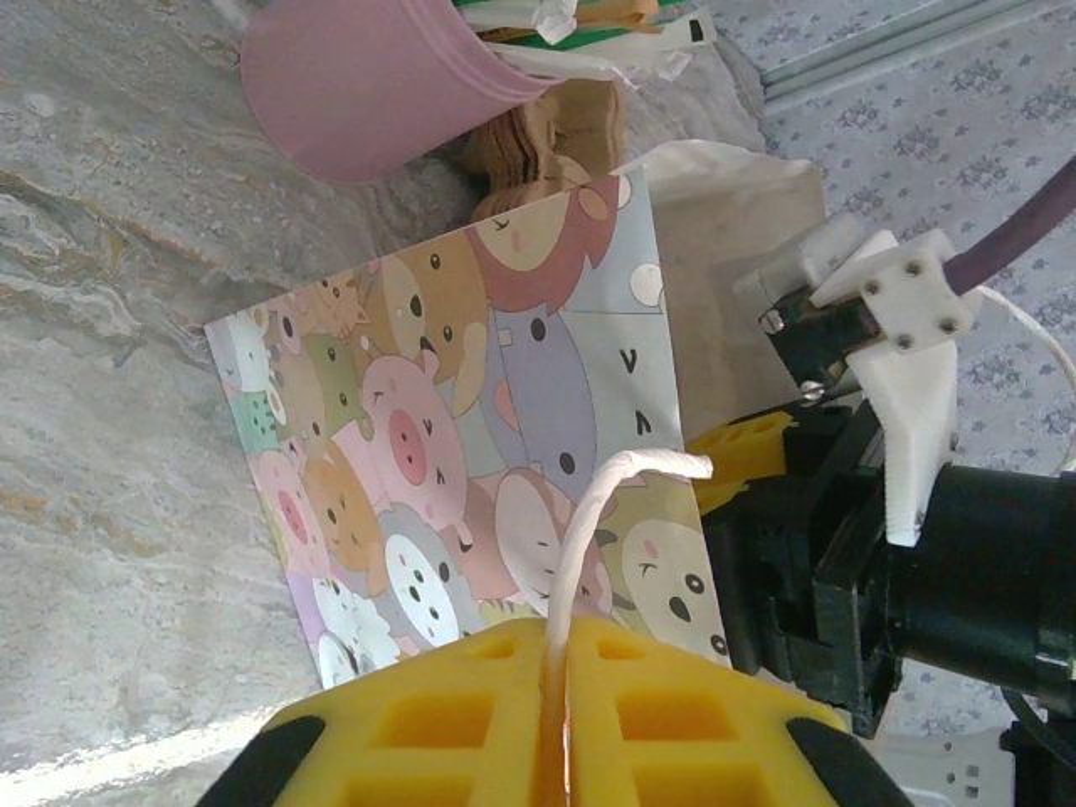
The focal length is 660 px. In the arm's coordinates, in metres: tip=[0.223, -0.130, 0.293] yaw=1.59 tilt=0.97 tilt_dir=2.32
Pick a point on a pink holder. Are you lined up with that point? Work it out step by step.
Pink holder: pixel (362, 84)
Where the gripper would land if it went straight down: (75, 546)
Offset right in the image ≈ 0.076 m
Offset up in the image ≈ 0.212 m
Image right, in the arm's axes = (cos(yaw), sin(yaw)) = (cos(1.59), sin(1.59)) = (-0.019, 1.000)
Image up, in the arm's axes = (-sin(yaw), cos(yaw)) = (-1.000, -0.019)
Move = offset right × image right + offset up × image up = 0.076 × (-0.019, 1.000) + 0.212 × (-1.000, -0.019) = (-0.213, 0.072) m
Target = tip + move = (0.223, -0.130) + (-0.213, 0.072) = (0.010, -0.058) m
Length of the move = √((-0.213)² + 0.072²) = 0.225 m
Lined up (within 0.02 m)? 0.225 ≥ 0.02, so no
